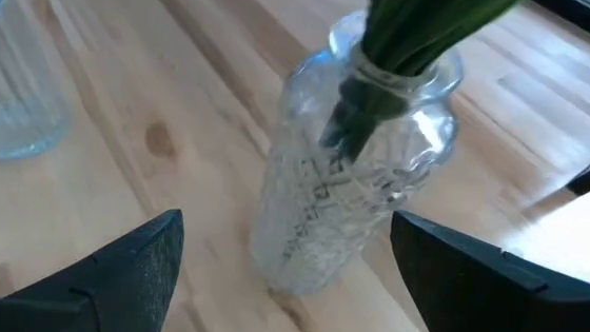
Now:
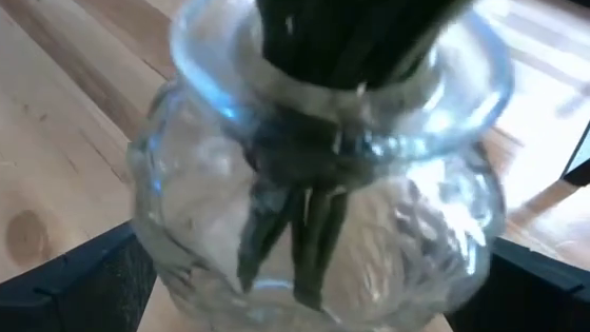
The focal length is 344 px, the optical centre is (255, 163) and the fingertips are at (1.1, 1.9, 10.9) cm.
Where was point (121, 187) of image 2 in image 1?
[224, 122]
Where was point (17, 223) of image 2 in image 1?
[152, 130]
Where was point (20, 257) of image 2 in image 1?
[153, 151]
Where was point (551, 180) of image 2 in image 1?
[557, 187]
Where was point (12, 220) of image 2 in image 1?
[149, 127]
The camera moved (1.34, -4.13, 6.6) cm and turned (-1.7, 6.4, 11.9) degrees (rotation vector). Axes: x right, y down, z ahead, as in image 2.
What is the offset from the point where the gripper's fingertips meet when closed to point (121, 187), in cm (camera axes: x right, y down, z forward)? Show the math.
In image 1: (224, 122)
Lens distortion: small
With the camera's turn undone = (224, 122) rotated by (1.7, -6.4, -11.9) degrees = (176, 122)
Parallax in y = 122 − 187 = -65 px
Pixels from centre = 122 − 163 = -41 px
Depth = (focal length × move down − pixels from centre × move ahead) ÷ parallax = (344 × (-4.13) − (-41) × 6.6) ÷ (-65) = (-1420.72 − (-270.6)) ÷ (-65) = -1150.12 ÷ (-65) = 17.7 cm
Right of the camera = (x − centre x) × depth ÷ focal length = (121 − 255) × 17.7 ÷ 344 = -6.9 cm
Down from the camera = (y − centre y) × depth ÷ focal length = (187 − 163) × 17.7 ÷ 344 = 1.2 cm
From the fingertips = (right, down, depth) − fingertips = (-6.9, 1.2, 17.7) − (1.1, 1.9, 10.9) = (-8.0, -0.7, 6.8) cm
Would closing now pinch that exact spot? no
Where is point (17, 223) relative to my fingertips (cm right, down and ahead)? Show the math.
In image 1: (152, 130)
Lens distortion: small
With the camera's turn undone = (152, 130) rotated by (1.7, -6.4, -11.9) degrees = (102, 145)
Parallax in x = 102 − 17 = 85 px
Pixels from centre = 102 − 255 = -153 px
Depth = (focal length × move right − pixels from centre × move ahead) ÷ parallax = (344 × 1.34 − (-153) × 6.6) ÷ 85 = (460.96 − (-1009.8)) ÷ 85 = 1470.76 ÷ 85 = 17.3 cm
Right of the camera ≈ -12.1 cm
Down from the camera ≈ 3.1 cm
From the fingertips = (right, down, depth) − fingertips = (-12.1, 3.1, 17.3) − (1.1, 1.9, 10.9) = (-13.2, 1.2, 6.4) cm
Would closing now pinch that exact spot? no
